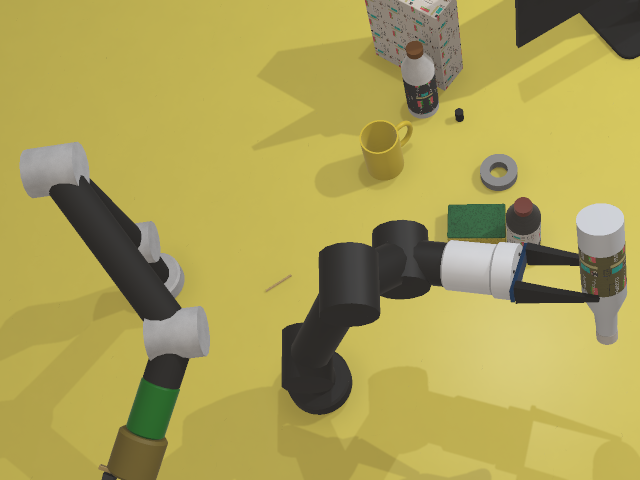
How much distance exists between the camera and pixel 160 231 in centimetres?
204.4

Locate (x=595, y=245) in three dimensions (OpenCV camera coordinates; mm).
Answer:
(351, 7, 1406)

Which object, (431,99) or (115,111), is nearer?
(431,99)

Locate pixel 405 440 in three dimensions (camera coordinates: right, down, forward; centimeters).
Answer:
(13.9, 32.5, 179.0)

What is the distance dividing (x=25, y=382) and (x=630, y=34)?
4.165 feet

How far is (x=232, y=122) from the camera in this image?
2124 millimetres

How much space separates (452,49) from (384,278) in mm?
652

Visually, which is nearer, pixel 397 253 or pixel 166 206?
pixel 397 253

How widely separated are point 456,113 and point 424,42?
0.475 ft

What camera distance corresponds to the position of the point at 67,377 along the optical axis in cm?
194.4

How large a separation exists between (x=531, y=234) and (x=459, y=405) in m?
0.31

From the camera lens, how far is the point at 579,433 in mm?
1747

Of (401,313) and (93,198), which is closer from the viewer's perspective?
(93,198)

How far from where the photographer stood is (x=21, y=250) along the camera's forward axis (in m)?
2.08

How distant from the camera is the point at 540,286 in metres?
1.49

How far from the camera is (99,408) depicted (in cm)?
190.7

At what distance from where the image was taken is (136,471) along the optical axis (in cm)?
149.5

